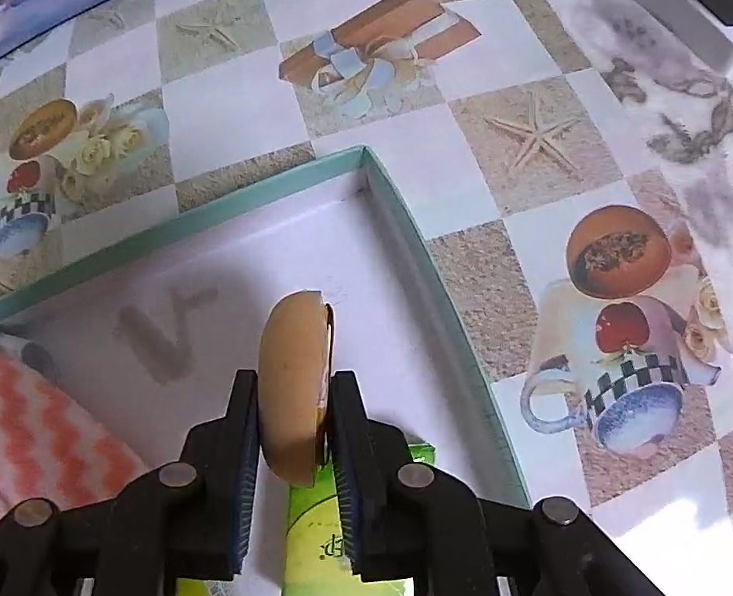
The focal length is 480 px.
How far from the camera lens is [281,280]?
18.6 cm

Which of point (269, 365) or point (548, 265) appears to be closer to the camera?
point (269, 365)

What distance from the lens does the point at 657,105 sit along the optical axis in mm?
199

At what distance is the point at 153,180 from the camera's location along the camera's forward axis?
20.4 centimetres

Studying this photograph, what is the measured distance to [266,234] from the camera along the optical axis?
0.191 meters

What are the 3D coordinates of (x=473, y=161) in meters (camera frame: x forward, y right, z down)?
(0.197, 0.047, -0.057)

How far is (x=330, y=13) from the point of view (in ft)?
0.726

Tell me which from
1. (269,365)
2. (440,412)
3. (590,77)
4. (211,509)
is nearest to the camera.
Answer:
(211,509)

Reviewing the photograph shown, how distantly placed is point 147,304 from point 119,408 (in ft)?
0.153

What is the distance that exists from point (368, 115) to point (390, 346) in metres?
0.104

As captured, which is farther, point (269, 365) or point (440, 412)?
point (440, 412)

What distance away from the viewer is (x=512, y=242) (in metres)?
0.187

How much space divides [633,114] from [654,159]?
0.026m

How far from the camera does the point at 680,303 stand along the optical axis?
17.5cm

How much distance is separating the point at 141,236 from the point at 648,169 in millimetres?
226

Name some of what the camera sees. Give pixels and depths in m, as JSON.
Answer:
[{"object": "teal tray", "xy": [435, 290], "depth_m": 0.160}]

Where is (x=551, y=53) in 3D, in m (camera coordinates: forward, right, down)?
(0.209, 0.100, -0.121)

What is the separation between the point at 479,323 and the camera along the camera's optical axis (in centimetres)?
18.0
